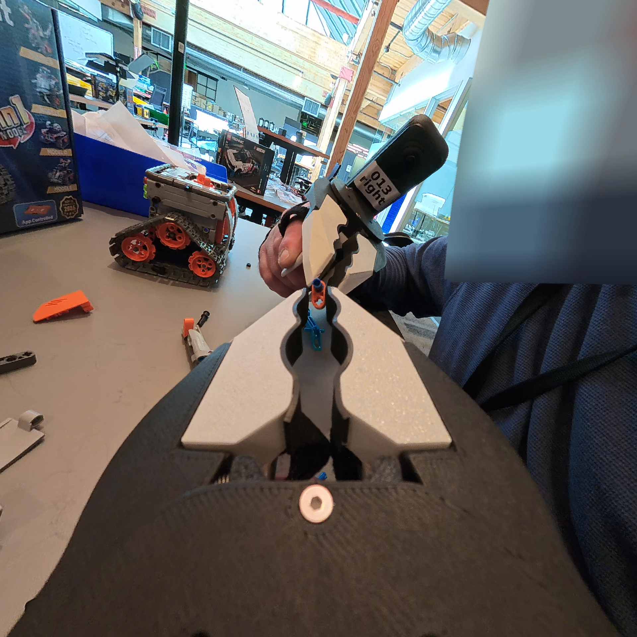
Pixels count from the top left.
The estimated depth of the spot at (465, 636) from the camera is 36 millimeters.
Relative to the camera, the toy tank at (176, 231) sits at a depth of 332 millimeters.
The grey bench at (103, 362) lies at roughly 216 millimeters from the camera.
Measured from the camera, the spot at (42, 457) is 153 millimeters away.
